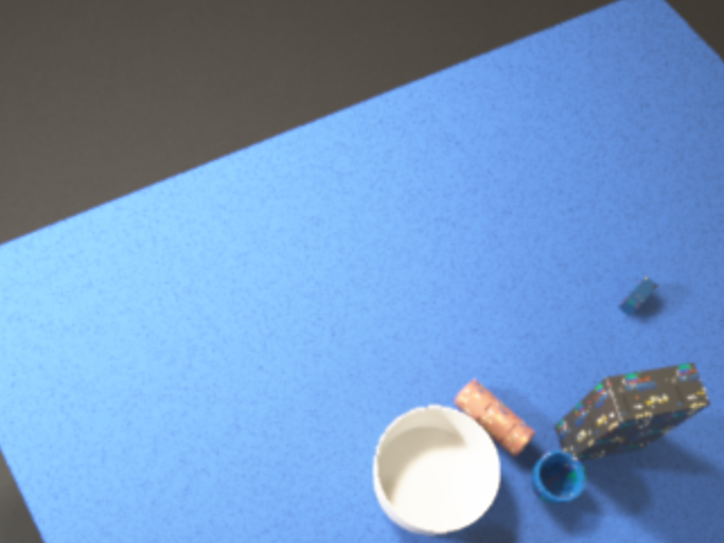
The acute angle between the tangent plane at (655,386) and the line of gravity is 90°.
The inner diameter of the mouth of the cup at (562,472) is 0.071 meters.
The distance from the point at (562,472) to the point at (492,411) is 0.155 meters.
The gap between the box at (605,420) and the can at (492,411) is 0.050 meters.
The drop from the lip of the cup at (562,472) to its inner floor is 0.061 meters.
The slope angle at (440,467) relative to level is 0°.
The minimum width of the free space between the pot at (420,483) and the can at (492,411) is 0.029 meters.
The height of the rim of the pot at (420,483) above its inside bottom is 0.074 meters.
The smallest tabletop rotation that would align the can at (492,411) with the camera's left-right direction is 44°.
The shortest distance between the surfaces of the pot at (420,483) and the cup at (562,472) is 0.067 meters.
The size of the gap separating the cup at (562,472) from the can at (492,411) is 0.031 meters.
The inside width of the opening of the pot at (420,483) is 0.185 meters.
